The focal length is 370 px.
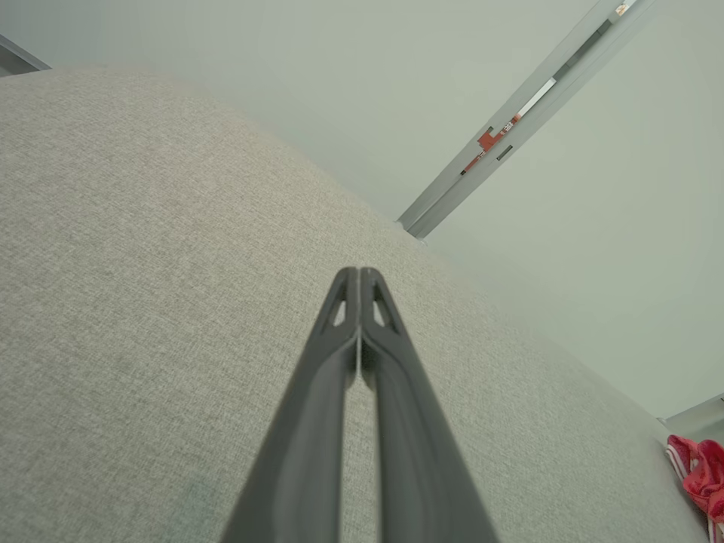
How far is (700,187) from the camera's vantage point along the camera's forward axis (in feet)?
2.31

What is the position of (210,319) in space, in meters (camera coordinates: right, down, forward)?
(-0.087, 0.028, 0.211)

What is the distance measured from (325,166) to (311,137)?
6.3 centimetres

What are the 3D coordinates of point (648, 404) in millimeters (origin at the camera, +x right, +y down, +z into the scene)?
(812, 377, 1068)

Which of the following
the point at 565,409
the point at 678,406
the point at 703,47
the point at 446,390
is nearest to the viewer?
the point at 446,390

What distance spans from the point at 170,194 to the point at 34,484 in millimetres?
186

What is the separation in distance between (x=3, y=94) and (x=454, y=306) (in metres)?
0.42

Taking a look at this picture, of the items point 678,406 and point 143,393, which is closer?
point 143,393

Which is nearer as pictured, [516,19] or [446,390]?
[446,390]

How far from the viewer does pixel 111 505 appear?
0.14m

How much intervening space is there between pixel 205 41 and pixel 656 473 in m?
0.94

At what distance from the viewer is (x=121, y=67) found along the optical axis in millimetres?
355

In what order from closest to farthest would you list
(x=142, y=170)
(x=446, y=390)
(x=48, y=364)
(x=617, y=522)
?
(x=48, y=364) < (x=142, y=170) < (x=446, y=390) < (x=617, y=522)

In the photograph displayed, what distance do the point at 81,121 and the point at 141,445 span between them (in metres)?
0.24

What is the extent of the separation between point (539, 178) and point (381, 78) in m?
0.36

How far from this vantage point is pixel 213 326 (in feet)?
0.69

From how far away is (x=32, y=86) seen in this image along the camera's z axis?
0.859 ft

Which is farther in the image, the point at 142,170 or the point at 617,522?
the point at 617,522

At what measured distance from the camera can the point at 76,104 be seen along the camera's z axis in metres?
0.27

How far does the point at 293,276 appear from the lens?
274 mm

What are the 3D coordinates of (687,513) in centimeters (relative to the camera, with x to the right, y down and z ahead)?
(38.5, 28.7, 43.9)

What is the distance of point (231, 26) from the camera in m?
0.61

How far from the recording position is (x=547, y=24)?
580 millimetres
